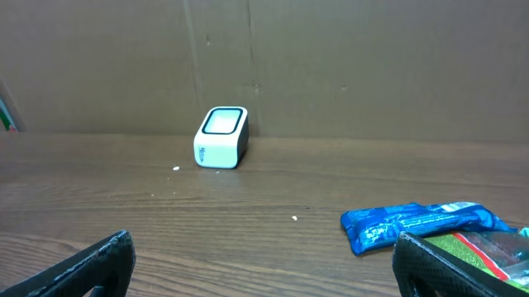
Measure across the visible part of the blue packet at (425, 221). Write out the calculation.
Actual size ≈ 17.3 cm
Endpoints: (347, 234), (491, 212)
Apparent size = √((491 - 347)² + (234 - 212)²) = 146 px
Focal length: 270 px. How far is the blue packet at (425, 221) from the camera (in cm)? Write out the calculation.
Distance = focal length · actual size / apparent size = 270 · 17.3 / 146 = 32.0 cm
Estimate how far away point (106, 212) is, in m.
0.42
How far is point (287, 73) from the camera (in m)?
0.58
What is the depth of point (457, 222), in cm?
31.3
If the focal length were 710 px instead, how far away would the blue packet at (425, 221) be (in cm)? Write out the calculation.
Distance = focal length · actual size / apparent size = 710 · 17.3 / 146 = 84.1 cm
